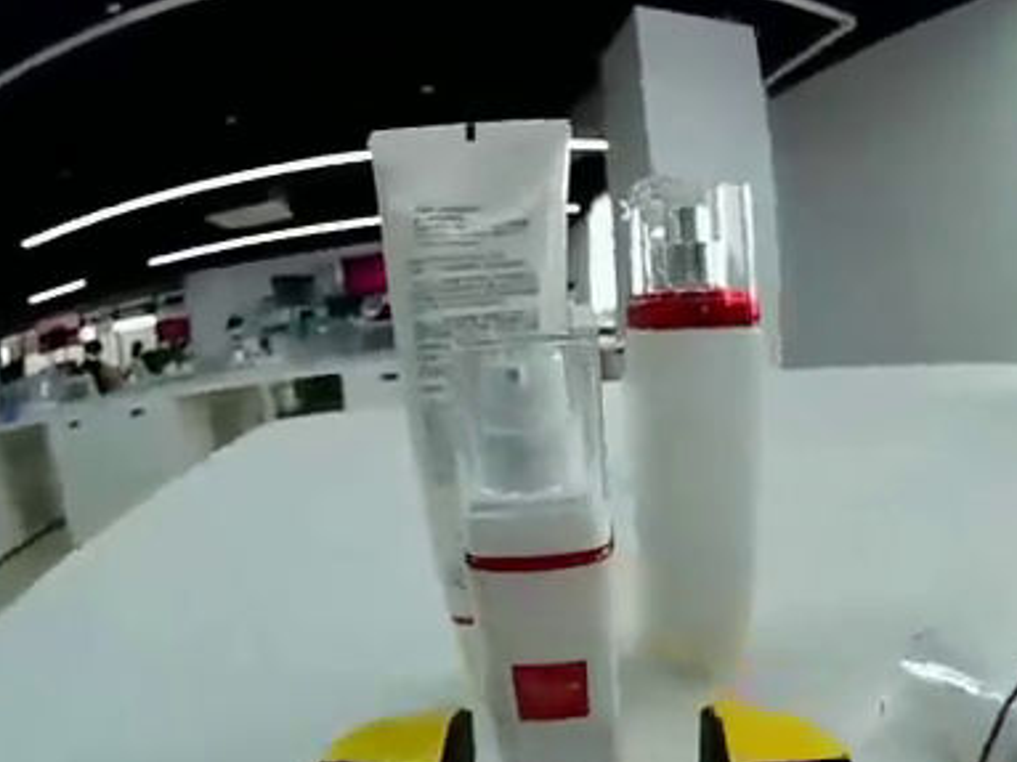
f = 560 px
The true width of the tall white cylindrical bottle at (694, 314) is 4.1 cm.
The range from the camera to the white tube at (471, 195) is 14.8 cm.
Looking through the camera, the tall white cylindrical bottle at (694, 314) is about 16.1 cm away.
